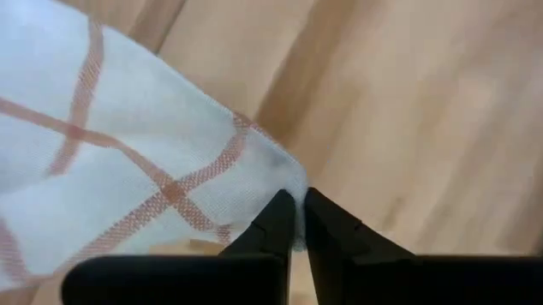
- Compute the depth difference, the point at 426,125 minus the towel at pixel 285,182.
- 5.3 inches
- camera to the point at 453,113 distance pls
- 9.5 inches
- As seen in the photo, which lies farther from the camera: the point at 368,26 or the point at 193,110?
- The point at 368,26
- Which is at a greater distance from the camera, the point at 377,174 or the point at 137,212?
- The point at 377,174
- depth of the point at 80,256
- 5.7 inches
